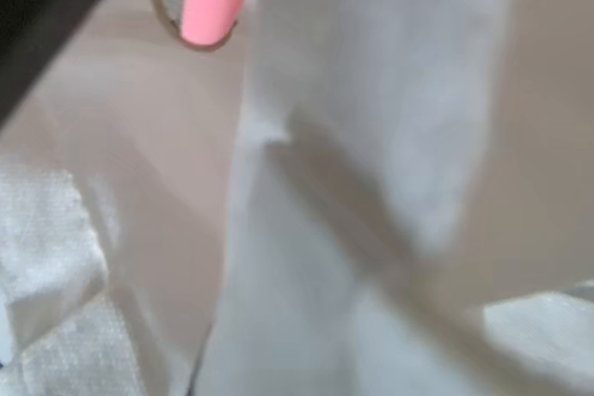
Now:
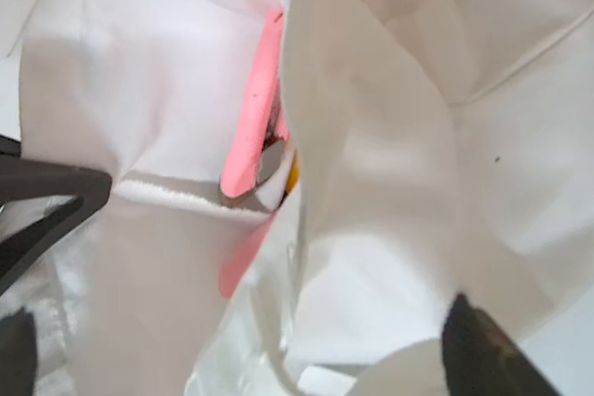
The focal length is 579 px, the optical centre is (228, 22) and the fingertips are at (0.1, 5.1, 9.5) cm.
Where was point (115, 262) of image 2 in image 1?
[115, 131]
